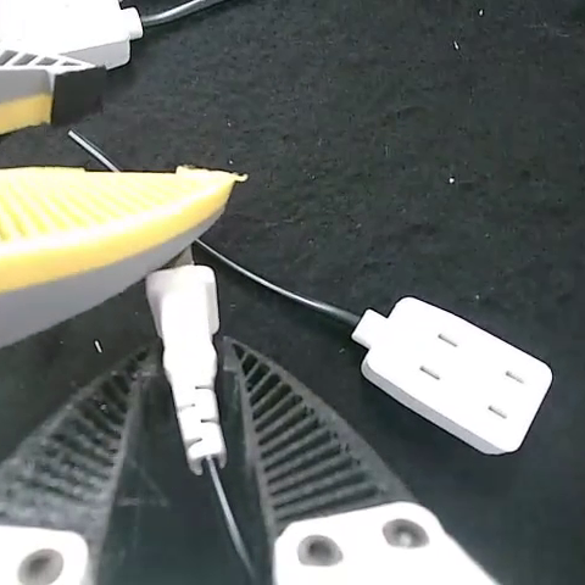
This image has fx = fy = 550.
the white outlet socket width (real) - 3.1 centimeters
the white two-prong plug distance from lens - 11.9 centimeters
